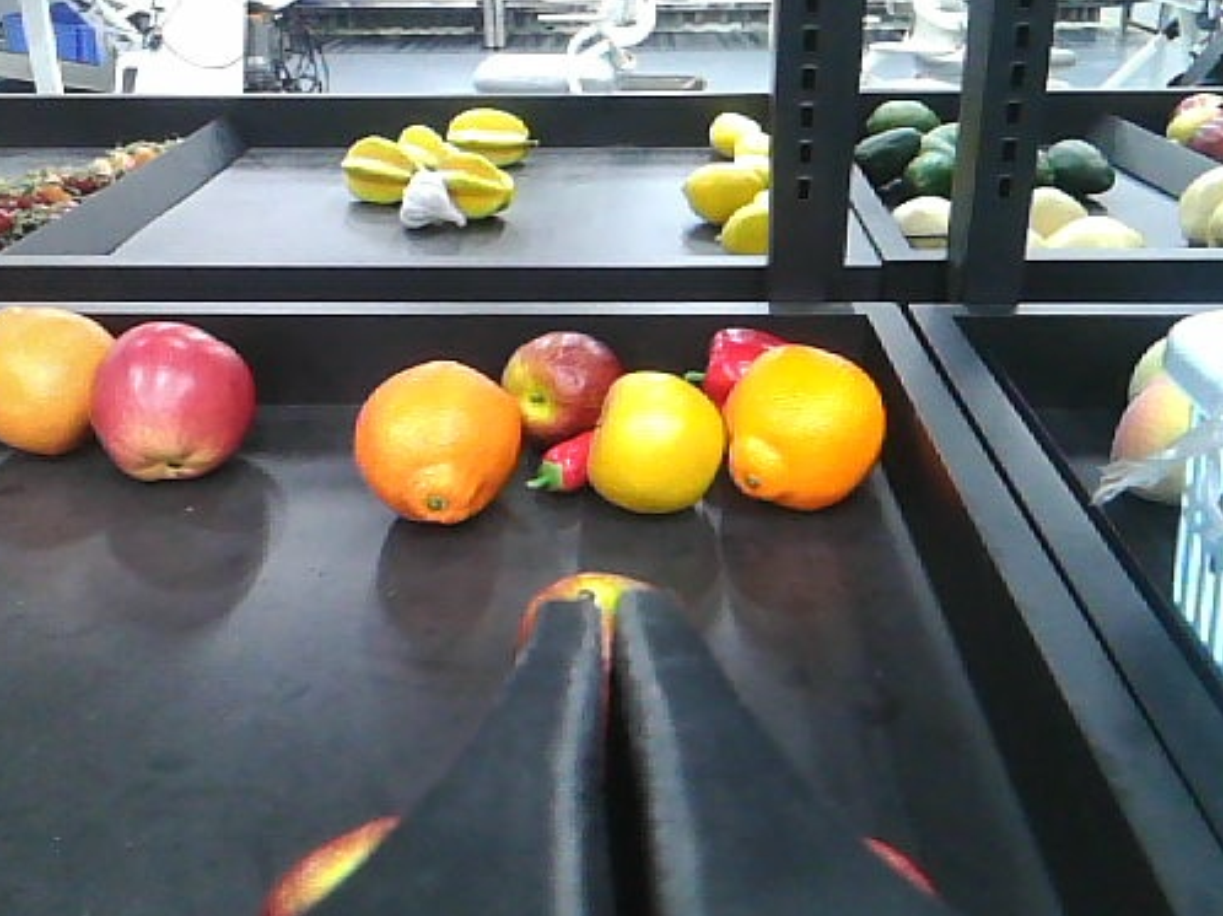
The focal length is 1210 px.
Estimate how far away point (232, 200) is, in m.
1.379
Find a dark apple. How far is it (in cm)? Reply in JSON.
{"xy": [175, 389], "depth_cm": 71.7}
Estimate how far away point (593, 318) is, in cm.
83.3
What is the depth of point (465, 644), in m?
0.591
